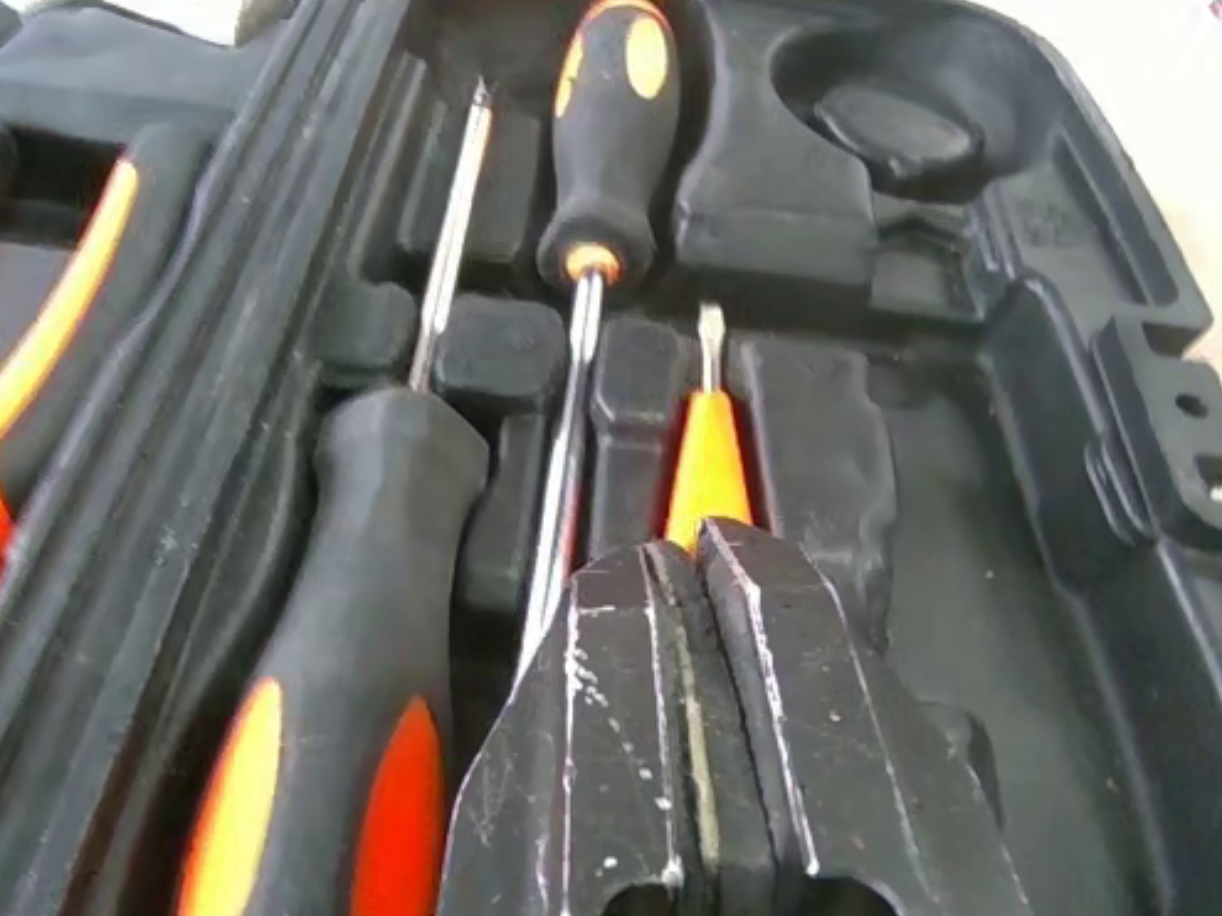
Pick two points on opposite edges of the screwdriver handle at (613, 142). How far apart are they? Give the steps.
Real span ≈ 2.1 cm
Edge pixels: (553, 136), (671, 148)
Span in pixels = √((671 − 553)² + (148 − 136)²) = 119 px
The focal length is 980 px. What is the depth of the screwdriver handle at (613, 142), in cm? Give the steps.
Depth = focal length × real span / span in pixels = 980 × 2.1 / 119 = 17.3 cm
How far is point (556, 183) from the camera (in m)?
0.168
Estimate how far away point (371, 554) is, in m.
0.112
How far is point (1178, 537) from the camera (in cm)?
12.8
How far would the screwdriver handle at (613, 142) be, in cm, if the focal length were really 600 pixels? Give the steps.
Depth = focal length × real span / span in pixels = 600 × 2.1 / 119 = 10.6 cm
